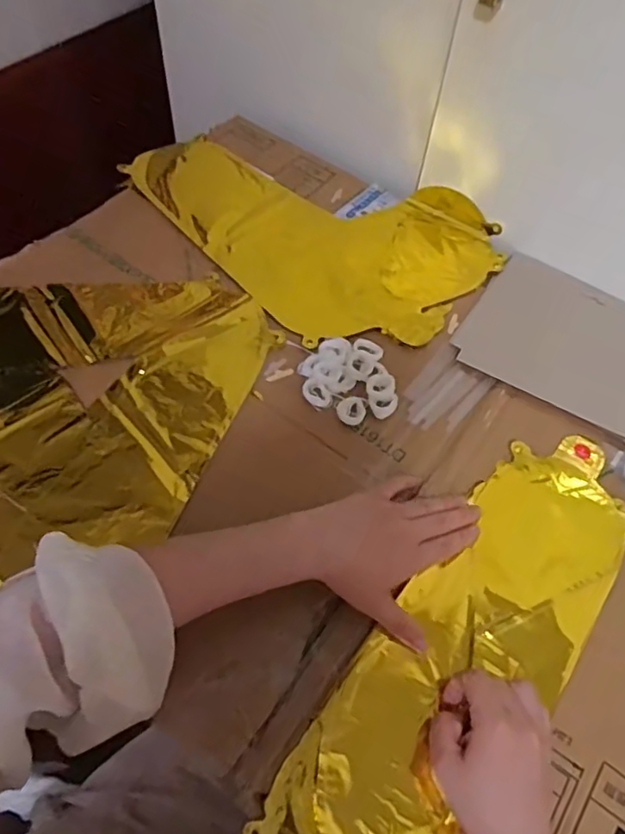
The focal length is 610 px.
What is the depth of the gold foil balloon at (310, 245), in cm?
68.8
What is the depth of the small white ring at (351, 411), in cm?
55.2
